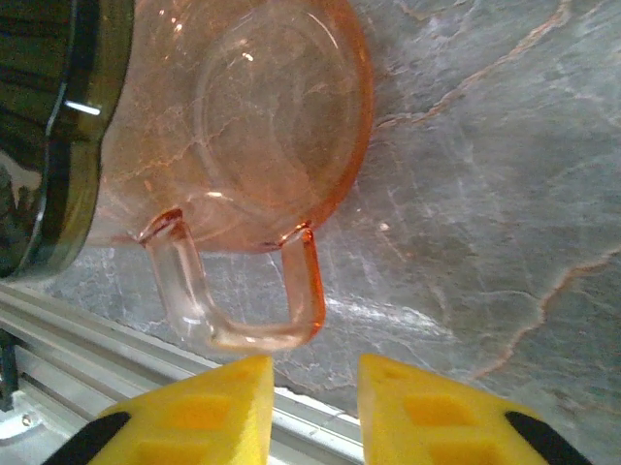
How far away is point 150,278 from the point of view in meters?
0.206

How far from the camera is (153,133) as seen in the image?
0.601 feet

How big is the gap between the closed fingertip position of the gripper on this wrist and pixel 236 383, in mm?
25

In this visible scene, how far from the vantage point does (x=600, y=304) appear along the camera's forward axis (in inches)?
3.96

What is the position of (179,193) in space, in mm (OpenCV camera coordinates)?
(-65, -17, 182)

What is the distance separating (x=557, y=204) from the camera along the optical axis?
0.103 m

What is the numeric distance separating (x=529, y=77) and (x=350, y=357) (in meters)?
0.110

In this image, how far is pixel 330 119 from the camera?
0.136 metres

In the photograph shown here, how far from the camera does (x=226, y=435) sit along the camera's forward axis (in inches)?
2.26

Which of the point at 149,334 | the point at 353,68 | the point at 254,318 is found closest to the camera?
the point at 353,68

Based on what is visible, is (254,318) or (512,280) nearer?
(512,280)

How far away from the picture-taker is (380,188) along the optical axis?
0.425 ft

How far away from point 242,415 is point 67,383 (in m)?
0.287

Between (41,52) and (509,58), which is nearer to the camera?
(41,52)

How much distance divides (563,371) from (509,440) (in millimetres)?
67

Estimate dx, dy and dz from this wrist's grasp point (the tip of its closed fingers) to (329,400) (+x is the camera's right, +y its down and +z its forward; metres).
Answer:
(0.006, 0.034, 0.059)

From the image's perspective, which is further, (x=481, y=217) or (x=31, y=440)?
(x=31, y=440)

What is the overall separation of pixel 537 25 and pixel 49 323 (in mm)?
337

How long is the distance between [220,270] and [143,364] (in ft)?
0.300

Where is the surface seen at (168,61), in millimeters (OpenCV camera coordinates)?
(-68, -78, 175)

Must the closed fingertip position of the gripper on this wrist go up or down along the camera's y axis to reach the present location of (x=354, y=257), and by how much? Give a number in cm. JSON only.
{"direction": "up", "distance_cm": 2.5}

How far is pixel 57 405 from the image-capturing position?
29.1cm

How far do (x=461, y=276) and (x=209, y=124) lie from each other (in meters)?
0.122

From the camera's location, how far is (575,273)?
0.337 feet

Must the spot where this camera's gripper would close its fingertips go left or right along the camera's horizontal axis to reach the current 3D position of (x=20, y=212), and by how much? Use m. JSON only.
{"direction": "left", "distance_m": 0.048}

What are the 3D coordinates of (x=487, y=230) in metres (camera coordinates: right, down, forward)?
(0.052, 0.000, 0.113)

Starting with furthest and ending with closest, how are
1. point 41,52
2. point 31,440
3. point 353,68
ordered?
point 31,440
point 353,68
point 41,52
